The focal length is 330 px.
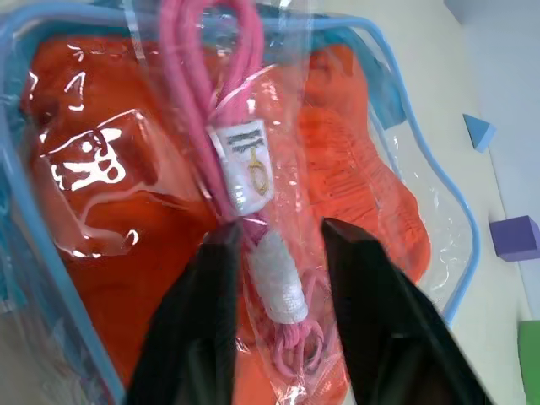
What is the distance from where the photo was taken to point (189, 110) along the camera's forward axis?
0.093 meters

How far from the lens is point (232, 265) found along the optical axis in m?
0.075

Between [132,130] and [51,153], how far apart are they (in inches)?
0.84

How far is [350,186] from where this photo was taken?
161 mm

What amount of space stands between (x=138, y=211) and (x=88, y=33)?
0.052m

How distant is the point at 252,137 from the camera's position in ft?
0.321

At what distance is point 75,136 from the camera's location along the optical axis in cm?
8.8

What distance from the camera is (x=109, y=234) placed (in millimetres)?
94

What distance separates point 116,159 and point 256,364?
0.080 m

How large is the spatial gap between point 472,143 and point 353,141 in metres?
0.419

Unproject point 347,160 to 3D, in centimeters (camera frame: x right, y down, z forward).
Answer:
(4.0, -2.0, 16.3)

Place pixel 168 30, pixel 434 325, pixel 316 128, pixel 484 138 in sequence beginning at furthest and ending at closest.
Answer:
pixel 484 138 → pixel 316 128 → pixel 168 30 → pixel 434 325

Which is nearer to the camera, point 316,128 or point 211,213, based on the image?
point 211,213

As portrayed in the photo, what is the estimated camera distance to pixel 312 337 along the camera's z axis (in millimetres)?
121

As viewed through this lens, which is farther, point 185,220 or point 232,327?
point 185,220

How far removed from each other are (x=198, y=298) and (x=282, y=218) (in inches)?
2.21

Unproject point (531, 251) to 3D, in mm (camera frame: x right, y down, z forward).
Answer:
(329, 60, 407)

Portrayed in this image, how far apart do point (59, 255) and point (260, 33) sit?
0.291ft

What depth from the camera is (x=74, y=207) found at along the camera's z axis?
8.9 cm

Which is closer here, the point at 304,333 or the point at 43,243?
the point at 43,243

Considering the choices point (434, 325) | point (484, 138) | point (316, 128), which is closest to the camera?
point (434, 325)

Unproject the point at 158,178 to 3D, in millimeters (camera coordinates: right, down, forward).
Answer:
(-32, -7, 100)

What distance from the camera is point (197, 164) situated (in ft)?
0.324
